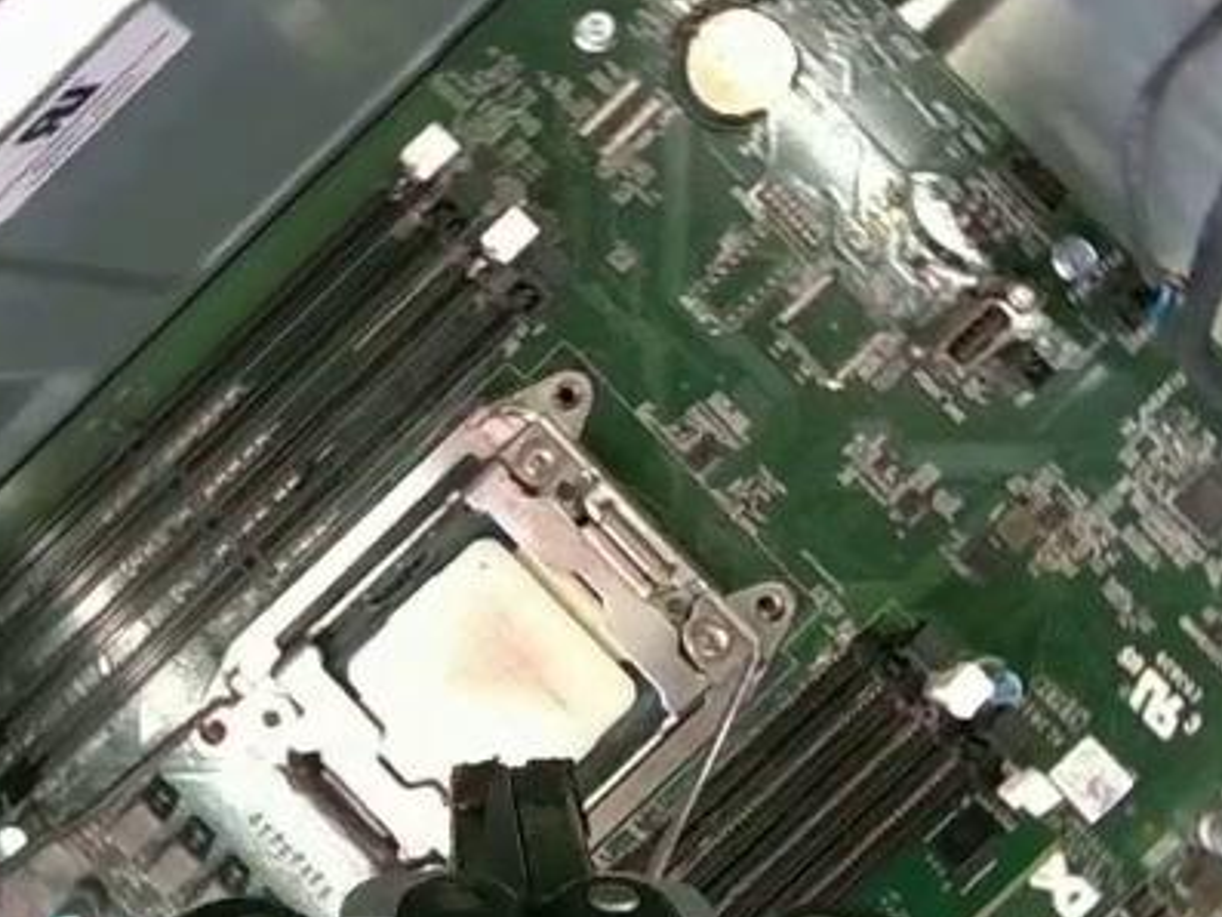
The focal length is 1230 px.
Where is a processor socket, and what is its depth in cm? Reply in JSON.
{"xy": [500, 610], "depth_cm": 22.6}
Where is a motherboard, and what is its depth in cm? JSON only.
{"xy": [684, 423], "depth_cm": 23.3}
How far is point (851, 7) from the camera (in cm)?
23.3
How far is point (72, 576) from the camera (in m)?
0.235
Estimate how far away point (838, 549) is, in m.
0.232
